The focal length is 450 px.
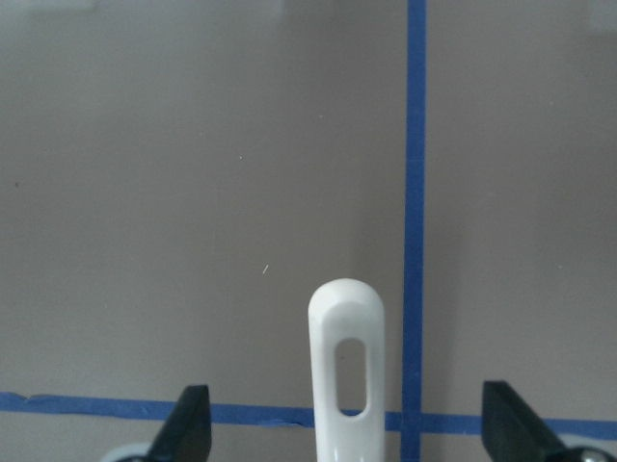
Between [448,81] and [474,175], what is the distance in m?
0.052

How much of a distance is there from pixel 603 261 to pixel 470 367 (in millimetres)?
87

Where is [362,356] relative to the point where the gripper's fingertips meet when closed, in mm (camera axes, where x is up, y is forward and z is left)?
(-6, 68, -15)

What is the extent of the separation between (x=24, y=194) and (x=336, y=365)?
186 mm

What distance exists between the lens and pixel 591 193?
231 millimetres

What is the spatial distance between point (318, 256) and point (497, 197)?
0.321 ft

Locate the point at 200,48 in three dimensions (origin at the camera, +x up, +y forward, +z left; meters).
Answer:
(0.098, 0.237, 0.058)

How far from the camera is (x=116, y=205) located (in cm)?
23.4

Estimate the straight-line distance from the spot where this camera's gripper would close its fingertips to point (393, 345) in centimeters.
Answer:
7.5

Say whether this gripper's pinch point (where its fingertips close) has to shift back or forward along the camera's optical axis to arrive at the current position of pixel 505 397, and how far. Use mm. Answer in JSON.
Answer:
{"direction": "back", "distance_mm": 28}

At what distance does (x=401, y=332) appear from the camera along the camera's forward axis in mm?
229

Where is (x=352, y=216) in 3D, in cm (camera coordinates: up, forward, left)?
(0.9, 23.2, -2.2)

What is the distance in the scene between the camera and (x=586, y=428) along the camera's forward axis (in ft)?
0.741

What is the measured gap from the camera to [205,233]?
0.764 ft

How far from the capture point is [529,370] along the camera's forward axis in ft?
0.746

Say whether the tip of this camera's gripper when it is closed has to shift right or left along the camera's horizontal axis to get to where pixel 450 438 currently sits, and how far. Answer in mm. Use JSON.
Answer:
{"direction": "right", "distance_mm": 59}

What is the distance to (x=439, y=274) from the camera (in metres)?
0.230

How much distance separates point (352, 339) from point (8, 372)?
0.179m

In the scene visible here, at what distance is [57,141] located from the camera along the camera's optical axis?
0.236m

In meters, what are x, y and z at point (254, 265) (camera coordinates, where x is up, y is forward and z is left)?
(-0.017, 0.232, 0.028)

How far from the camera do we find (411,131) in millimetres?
234

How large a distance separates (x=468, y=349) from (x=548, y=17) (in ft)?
0.591
